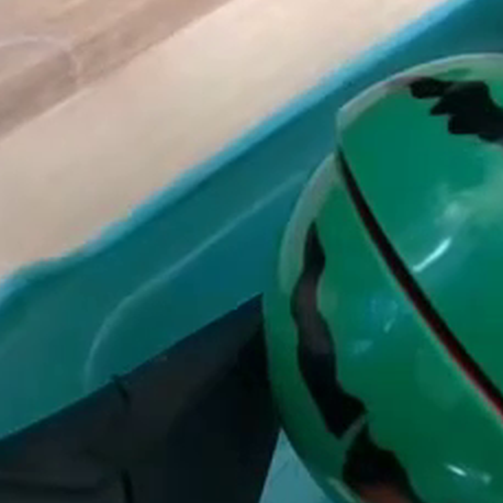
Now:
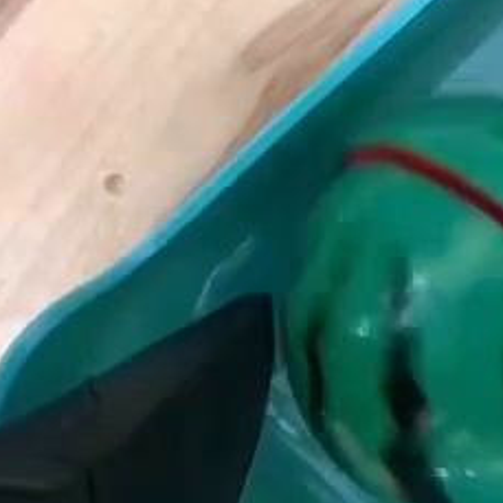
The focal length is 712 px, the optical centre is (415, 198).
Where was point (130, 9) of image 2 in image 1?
[115, 148]
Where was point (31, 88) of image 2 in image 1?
[2, 199]
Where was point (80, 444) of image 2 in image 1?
on the gripper
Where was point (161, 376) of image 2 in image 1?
on the gripper
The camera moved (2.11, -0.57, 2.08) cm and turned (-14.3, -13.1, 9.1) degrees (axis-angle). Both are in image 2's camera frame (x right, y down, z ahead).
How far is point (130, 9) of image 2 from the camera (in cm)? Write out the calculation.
Match in image 1: (115, 148)
Lens distortion: small
Corrected for the turn = (115, 148) rotated by (14.3, 13.1, -9.1) degrees = (267, 8)
Disparity in x = 267 - 130 = 137 px
Pixels from centre = 267 - 415 = -148 px
Depth = (focal length * move right - pixels from centre * move ahead) / disparity = (712 * 2.11 - (-148) * 2.08) / 137 = (1502.32 - (-307.84)) / 137 = 1810.16 / 137 = 13.2 cm
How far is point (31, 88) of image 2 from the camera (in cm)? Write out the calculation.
Match in image 1: (2, 199)
Lens distortion: small
Corrected for the turn = (2, 199) rotated by (14.3, 13.1, -9.1) degrees = (183, 75)
Disparity in x = 183 - 31 = 152 px
Pixels from centre = 183 - 415 = -232 px
Depth = (focal length * move right - pixels from centre * move ahead) / disparity = (712 * 2.11 - (-232) * 2.08) / 152 = (1502.32 - (-482.56)) / 152 = 1984.88 / 152 = 13.1 cm
